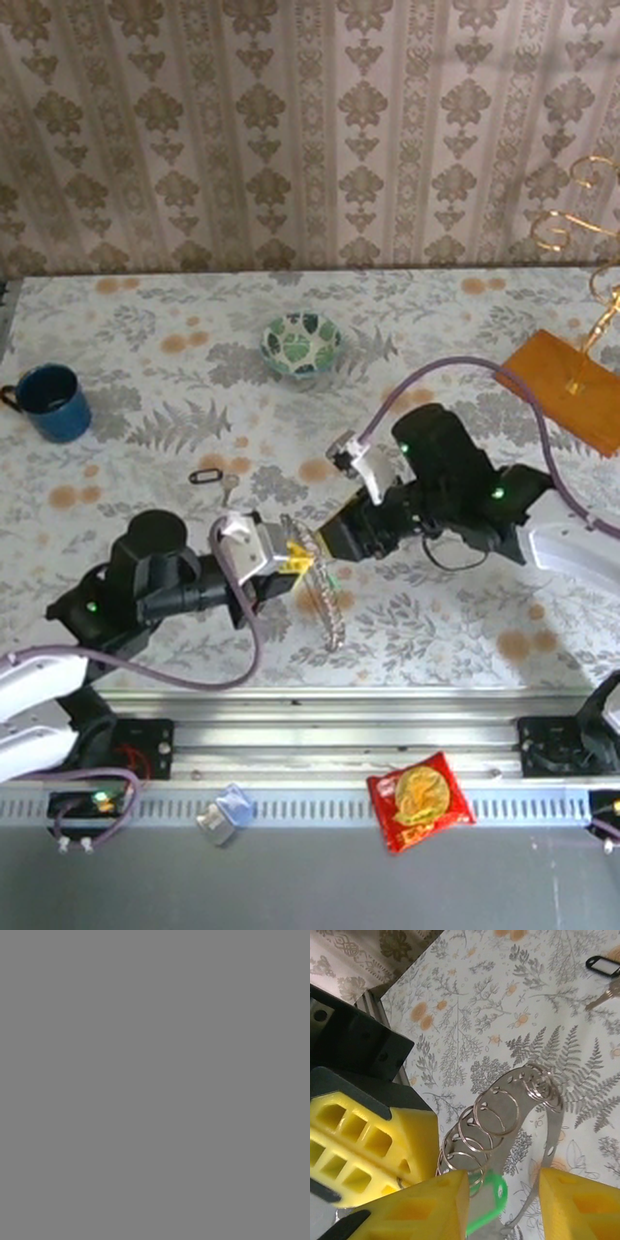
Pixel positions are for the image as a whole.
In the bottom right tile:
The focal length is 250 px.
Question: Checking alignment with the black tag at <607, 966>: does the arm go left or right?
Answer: Right.

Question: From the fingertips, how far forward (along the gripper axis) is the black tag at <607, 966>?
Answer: 0.243 meters.

